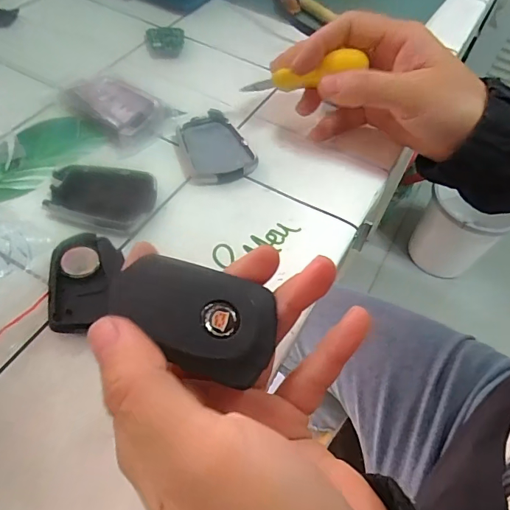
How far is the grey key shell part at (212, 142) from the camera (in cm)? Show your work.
Endpoints: (191, 118), (235, 180)
True size ~ 4.9 cm
Apparent size = sqrt((235 - 191)**2 + (180 - 118)**2) = 76 px
Focal length ~ 420 px
Distance from the camera = focal length * true size / apparent size = 420 * 4.9 / 76 = 27.1 cm
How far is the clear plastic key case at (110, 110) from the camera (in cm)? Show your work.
Endpoints: (76, 82), (150, 140)
True size ~ 6.3 cm
Apparent size = sqrt((150 - 76)**2 + (140 - 82)**2) = 94 px
Distance from the camera = focal length * true size / apparent size = 420 * 6.3 / 94 = 28.1 cm
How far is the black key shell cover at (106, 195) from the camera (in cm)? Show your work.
Endpoints: (49, 187), (156, 202)
True size ~ 6.1 cm
Apparent size = sqrt((156 - 49)**2 + (202 - 187)**2) = 108 px
Distance from the camera = focal length * true size / apparent size = 420 * 6.1 / 108 = 23.7 cm
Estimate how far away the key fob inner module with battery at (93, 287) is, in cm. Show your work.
Endpoints: (84, 232), (84, 333)
True size ~ 4.9 cm
Apparent size = 333 - 232 = 101 px
Distance from the camera = focal length * true size / apparent size = 420 * 4.9 / 101 = 20.4 cm
